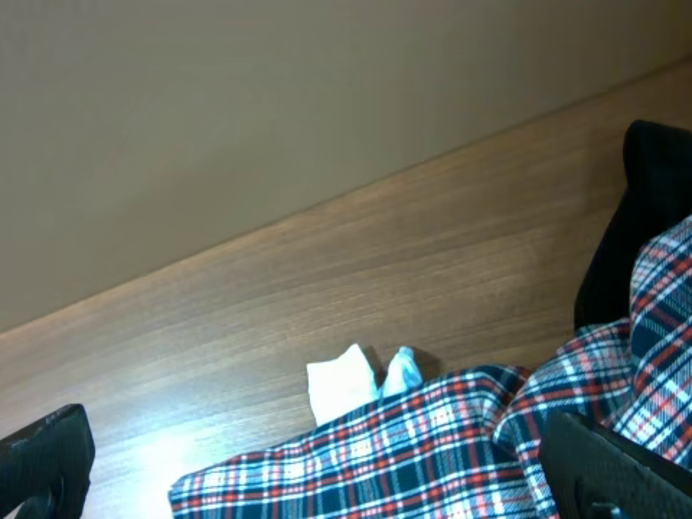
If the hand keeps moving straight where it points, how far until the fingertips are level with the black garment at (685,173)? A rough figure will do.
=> 13 inches.
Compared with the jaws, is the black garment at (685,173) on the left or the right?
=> Right.
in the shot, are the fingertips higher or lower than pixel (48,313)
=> Lower.
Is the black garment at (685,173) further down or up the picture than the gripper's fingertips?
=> Up.
